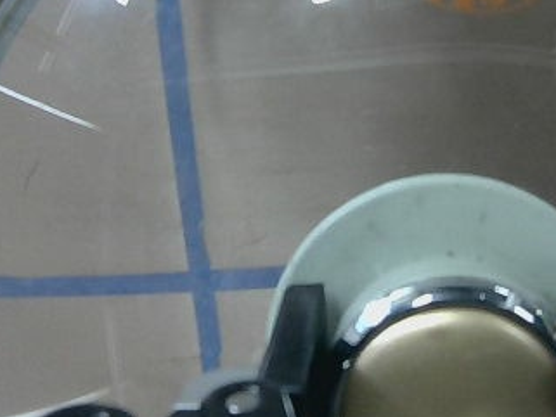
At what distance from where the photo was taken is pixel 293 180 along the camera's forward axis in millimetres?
345

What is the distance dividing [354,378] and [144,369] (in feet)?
0.88

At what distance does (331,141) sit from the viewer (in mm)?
334

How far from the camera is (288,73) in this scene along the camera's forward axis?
1.064ft

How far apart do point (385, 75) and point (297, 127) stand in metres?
0.04

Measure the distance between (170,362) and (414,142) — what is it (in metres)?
0.15

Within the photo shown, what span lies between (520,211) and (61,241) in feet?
0.84

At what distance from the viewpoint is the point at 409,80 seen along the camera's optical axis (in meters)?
0.31

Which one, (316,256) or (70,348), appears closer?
(316,256)

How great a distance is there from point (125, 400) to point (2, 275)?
0.264 ft

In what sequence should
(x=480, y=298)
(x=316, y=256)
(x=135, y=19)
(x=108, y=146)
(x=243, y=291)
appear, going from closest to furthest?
(x=480, y=298) < (x=316, y=256) < (x=135, y=19) < (x=108, y=146) < (x=243, y=291)

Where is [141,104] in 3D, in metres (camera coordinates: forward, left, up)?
(0.341, 0.056, 0.043)

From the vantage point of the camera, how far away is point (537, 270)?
148 millimetres

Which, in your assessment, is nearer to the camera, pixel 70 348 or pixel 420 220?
pixel 420 220

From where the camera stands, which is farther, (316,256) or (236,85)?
(236,85)

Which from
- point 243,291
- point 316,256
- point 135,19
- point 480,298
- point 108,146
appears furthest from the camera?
point 243,291

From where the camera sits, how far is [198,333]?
14.95 inches

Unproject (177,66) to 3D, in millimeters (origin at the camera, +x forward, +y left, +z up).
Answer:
(333, 40, 58)

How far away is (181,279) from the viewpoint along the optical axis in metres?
0.37

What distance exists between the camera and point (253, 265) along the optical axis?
1.196 feet

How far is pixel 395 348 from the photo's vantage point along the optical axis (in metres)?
0.13

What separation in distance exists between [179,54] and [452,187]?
202 millimetres

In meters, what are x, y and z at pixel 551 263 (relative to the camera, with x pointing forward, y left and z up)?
(0.149, -0.051, -0.011)
